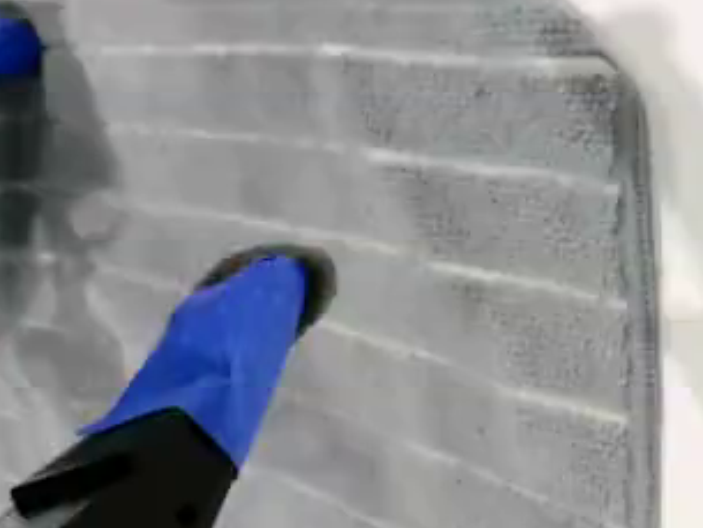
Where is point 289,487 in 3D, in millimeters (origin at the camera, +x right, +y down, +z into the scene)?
(-17, 62, 299)

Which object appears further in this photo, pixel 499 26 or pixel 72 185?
pixel 72 185

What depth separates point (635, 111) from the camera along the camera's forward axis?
20.4 centimetres

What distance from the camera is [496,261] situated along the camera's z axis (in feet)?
0.771

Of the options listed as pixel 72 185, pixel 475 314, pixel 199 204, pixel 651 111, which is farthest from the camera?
pixel 72 185

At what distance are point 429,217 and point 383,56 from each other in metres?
0.041

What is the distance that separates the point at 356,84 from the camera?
10.13 inches

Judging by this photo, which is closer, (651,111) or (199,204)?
(651,111)

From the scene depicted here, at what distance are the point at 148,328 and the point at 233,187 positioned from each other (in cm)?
6.5

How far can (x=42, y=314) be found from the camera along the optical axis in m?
0.381

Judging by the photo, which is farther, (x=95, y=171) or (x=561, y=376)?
(x=95, y=171)

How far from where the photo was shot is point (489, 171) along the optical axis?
0.232 metres

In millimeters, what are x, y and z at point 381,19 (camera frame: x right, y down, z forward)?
(7, -59, 249)

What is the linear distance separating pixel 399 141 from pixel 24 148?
0.184 meters

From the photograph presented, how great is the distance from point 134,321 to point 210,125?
2.99 inches

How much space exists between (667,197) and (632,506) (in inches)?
2.60

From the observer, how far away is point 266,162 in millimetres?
284

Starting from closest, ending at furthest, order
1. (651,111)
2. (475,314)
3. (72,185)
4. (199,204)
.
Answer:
(651,111) → (475,314) → (199,204) → (72,185)

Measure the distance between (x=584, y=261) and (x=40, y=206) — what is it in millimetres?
223

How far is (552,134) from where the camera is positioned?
218mm

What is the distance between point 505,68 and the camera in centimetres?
22.5

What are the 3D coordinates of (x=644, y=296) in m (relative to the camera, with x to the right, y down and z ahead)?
(0.059, 0.006, 0.212)

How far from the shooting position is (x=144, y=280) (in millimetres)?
332
